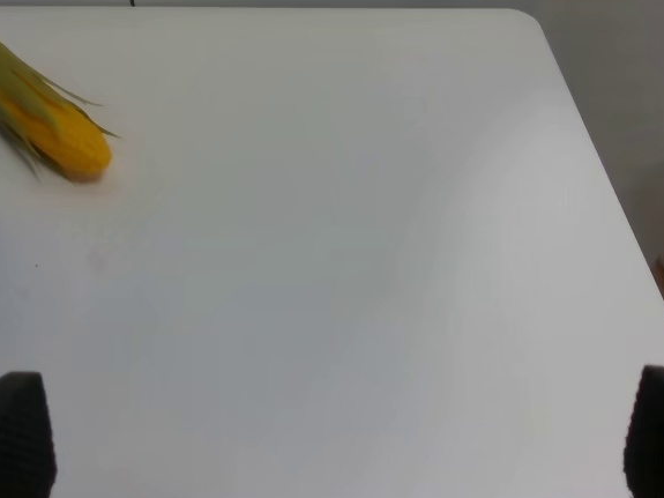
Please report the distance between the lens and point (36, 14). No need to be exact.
~66 cm
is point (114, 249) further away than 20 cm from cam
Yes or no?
yes
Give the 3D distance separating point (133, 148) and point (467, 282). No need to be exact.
~28 cm
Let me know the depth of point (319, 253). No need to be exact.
~50 cm
